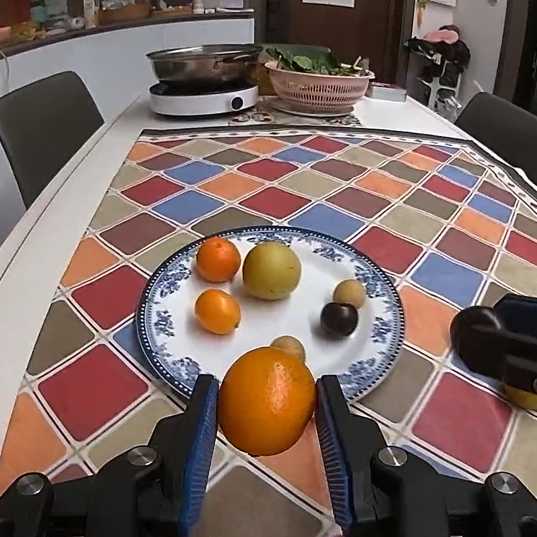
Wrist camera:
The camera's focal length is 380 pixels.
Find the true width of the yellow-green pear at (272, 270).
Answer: About 4.8cm
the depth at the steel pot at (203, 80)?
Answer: About 69.9cm
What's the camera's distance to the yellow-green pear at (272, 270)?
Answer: About 30.0cm
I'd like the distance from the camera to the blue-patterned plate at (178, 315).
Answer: About 30.3cm
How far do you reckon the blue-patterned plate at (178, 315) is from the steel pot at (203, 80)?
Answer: About 60.7cm
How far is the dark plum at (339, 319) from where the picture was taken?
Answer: About 28.1cm
